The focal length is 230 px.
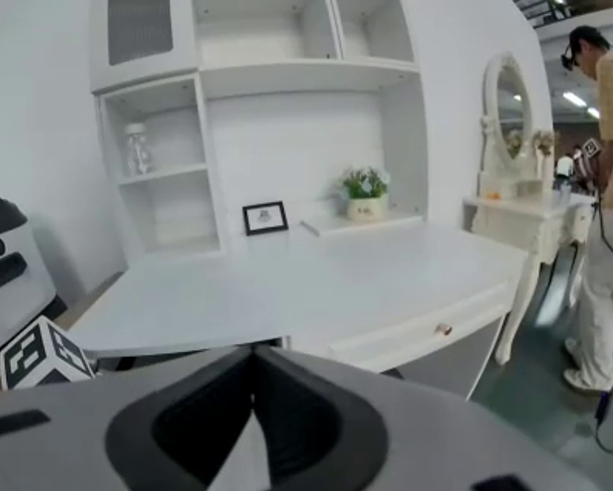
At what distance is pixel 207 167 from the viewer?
53.7cm

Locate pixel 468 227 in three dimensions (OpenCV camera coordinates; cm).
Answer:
(95.4, -9.2, 127.7)

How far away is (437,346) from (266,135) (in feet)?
2.65

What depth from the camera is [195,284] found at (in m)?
0.45

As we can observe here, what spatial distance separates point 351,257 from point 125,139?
28.27 inches

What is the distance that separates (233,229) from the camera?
844 mm

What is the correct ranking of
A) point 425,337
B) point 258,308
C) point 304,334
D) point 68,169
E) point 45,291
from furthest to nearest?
point 68,169
point 45,291
point 425,337
point 258,308
point 304,334

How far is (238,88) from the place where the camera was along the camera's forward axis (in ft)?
2.10

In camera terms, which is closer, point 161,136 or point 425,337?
point 425,337

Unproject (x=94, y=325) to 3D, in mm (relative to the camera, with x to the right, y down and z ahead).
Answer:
(-358, 148, 291)

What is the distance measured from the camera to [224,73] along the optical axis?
19.93 inches

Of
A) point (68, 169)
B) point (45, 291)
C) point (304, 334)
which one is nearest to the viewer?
point (304, 334)

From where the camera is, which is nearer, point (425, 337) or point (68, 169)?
point (425, 337)

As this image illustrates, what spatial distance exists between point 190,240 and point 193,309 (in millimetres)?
456

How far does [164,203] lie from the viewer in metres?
0.73

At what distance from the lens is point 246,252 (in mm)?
628

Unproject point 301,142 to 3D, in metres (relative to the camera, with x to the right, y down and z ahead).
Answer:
(-0.008, -0.387, 0.835)

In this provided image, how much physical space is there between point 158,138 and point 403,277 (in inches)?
33.59

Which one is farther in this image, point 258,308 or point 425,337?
point 425,337

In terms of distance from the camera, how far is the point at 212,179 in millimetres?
556

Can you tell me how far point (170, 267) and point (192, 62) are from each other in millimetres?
537

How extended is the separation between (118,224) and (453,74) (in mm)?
1593

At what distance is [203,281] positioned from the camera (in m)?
0.46
